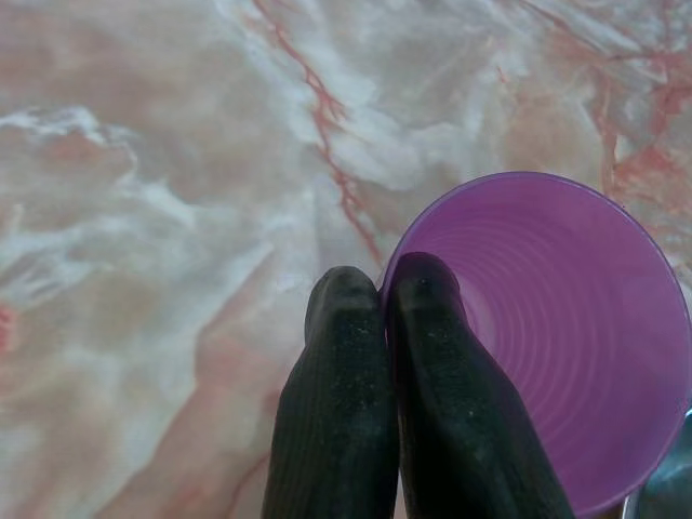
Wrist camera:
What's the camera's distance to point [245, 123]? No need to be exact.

0.24 m.

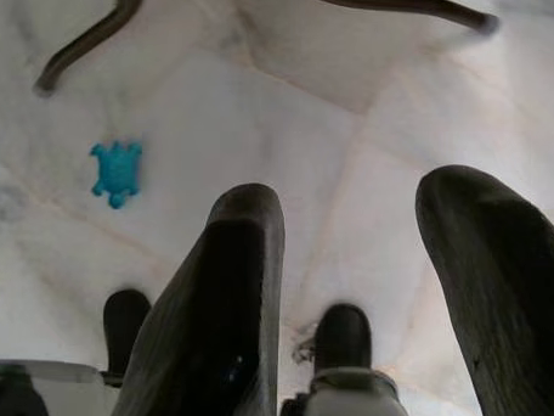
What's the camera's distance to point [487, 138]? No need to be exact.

0.64 m.

